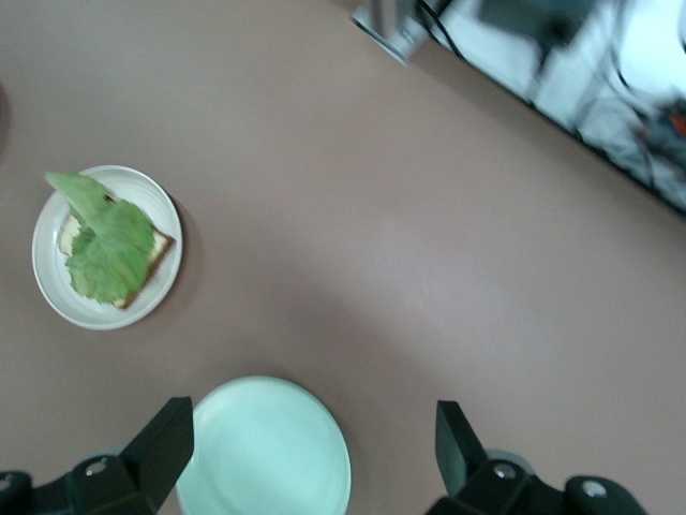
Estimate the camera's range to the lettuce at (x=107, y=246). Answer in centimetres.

around 47.9 centimetres

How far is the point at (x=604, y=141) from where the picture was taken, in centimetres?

around 45.7 centimetres

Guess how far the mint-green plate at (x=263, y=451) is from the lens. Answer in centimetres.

around 46.5 centimetres

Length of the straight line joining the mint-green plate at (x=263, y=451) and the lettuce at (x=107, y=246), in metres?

around 0.296 metres

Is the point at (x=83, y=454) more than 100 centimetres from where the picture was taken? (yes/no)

no

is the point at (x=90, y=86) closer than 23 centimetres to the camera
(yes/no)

no

